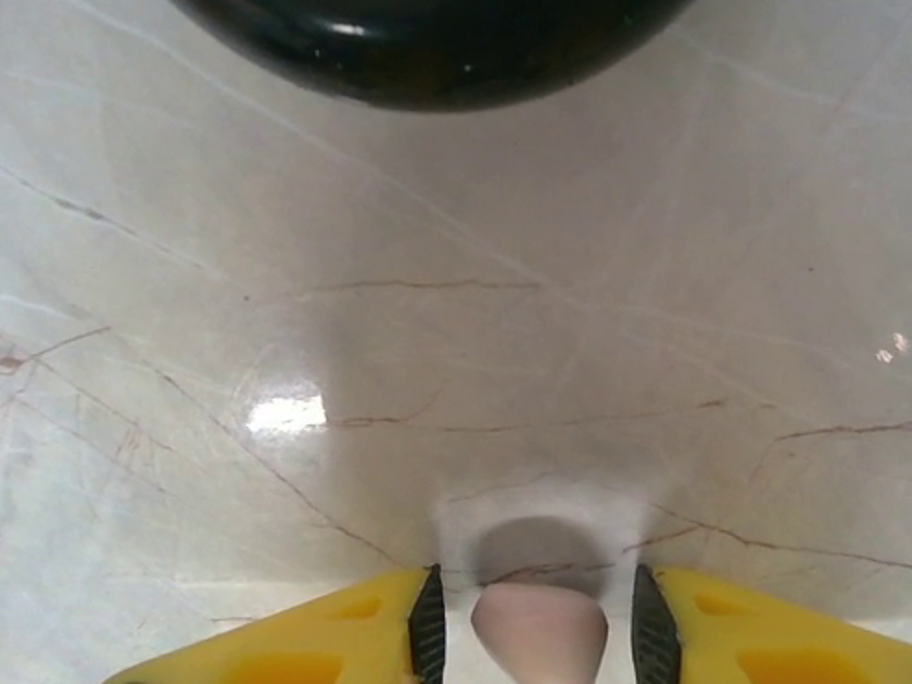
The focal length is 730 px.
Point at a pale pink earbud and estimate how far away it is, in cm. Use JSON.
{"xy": [544, 633], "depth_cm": 8.4}
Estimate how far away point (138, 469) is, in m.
0.090
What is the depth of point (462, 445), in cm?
8.4
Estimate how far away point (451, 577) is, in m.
0.094
